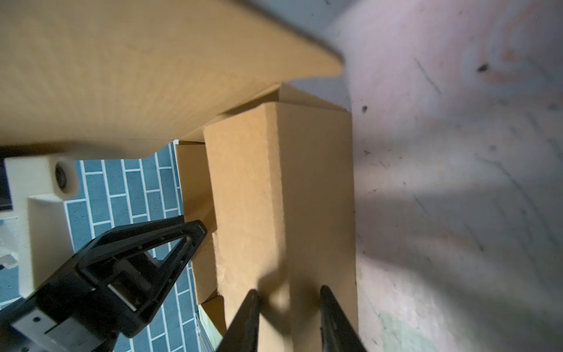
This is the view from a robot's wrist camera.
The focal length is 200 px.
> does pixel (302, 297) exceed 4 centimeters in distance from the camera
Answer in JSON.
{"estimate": true}
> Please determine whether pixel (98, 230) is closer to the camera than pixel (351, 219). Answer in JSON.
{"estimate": false}
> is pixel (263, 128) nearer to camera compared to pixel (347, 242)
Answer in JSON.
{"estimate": true}
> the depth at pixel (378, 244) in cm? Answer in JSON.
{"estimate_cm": 10.3}
